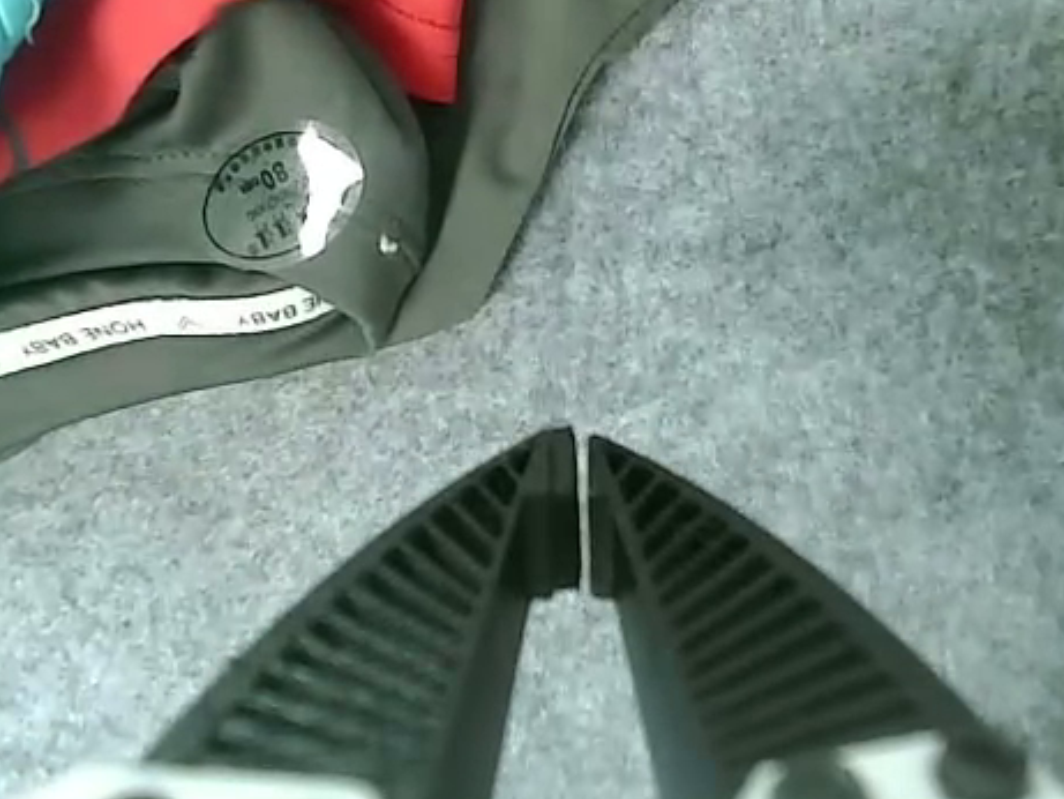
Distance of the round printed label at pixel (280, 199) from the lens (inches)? roughly 7.8 inches
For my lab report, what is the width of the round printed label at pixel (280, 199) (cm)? roughly 3.0 centimeters
